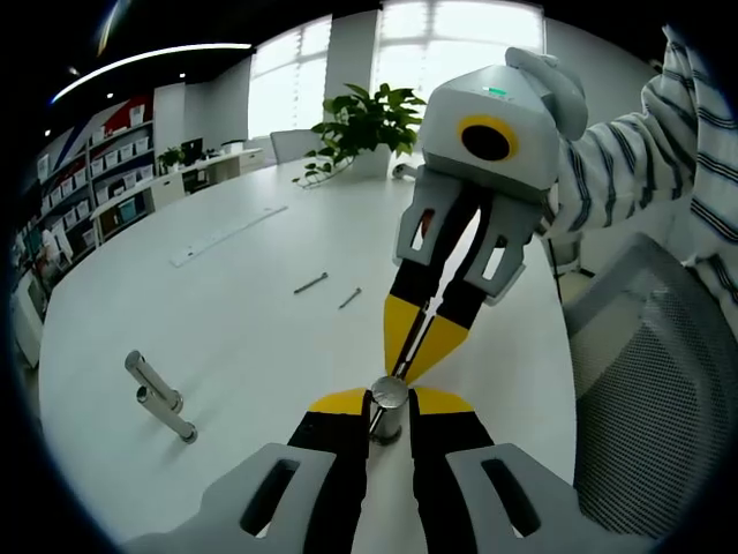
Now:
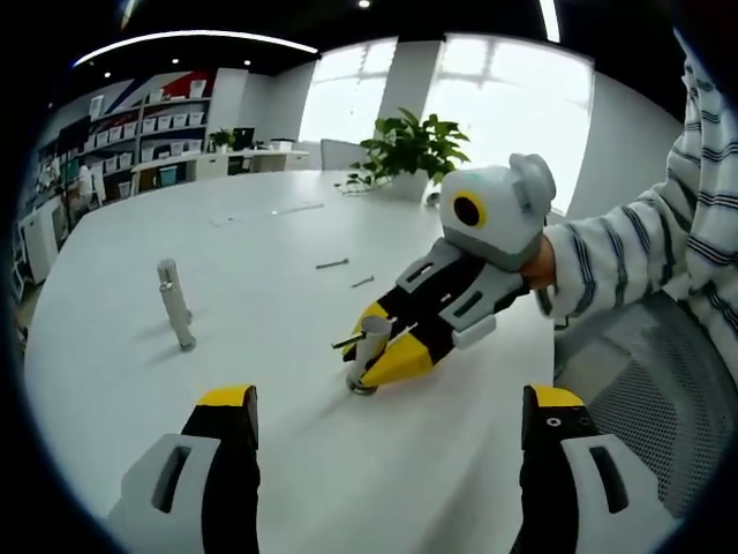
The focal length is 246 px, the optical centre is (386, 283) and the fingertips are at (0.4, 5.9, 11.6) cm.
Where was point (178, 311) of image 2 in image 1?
[162, 411]
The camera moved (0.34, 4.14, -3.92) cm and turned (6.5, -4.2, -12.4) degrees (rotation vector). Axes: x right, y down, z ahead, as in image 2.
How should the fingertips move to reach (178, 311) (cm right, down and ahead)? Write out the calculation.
In image 1: (162, 411)
Lens distortion: too large to triangulate
Depth by eye ≈ 14.3 cm
Right of the camera ≈ -16.7 cm
Down from the camera ≈ 2.2 cm
From the fingertips = (right, down, depth) - fingertips = (-16.7, 2.2, 14.3) - (0.4, 5.9, 11.6) = (-17.1, -3.7, 2.7) cm
Between the fingers? no
